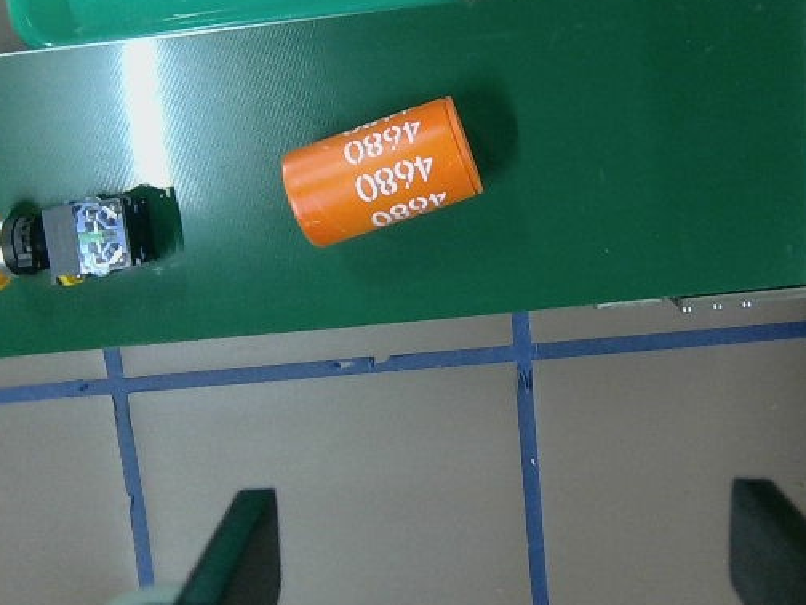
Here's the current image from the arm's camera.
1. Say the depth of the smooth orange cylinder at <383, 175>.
About 318 millimeters.
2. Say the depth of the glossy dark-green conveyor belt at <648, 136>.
About 346 millimeters.
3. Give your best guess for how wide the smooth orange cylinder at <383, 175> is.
About 45 millimeters across.
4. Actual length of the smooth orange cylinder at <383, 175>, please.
It's 82 millimeters long.
